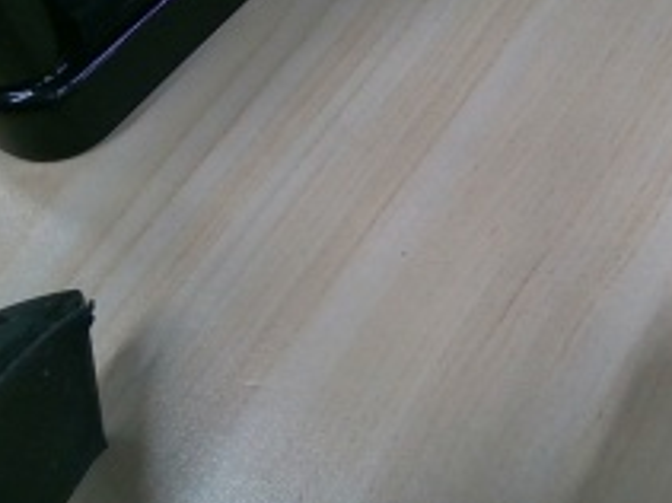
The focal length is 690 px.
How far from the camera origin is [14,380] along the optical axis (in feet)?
0.227

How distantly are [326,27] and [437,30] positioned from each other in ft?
0.070

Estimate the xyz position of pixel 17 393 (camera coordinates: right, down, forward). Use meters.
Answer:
(-0.032, 0.014, 0.069)

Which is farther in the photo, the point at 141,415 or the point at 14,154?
the point at 14,154

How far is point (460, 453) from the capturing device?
0.311ft

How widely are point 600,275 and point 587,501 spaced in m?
0.035

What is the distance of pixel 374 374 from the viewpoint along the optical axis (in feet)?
0.330

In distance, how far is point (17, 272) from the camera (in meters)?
0.110

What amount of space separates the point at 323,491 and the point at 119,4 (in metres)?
0.086

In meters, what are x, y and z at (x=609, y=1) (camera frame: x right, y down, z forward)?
(0.054, -0.049, 0.135)

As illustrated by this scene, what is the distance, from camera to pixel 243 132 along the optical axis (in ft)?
0.399

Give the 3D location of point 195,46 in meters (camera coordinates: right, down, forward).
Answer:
(-0.026, -0.038, 0.130)

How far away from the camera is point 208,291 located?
0.108 metres

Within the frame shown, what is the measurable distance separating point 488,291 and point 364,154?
3.2 centimetres

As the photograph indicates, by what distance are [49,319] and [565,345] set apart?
0.232 ft

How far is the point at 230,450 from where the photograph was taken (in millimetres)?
96

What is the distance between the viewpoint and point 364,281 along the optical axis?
0.353ft

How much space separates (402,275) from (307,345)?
19mm

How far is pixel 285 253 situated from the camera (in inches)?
4.35

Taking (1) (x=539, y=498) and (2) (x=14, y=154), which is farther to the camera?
(2) (x=14, y=154)
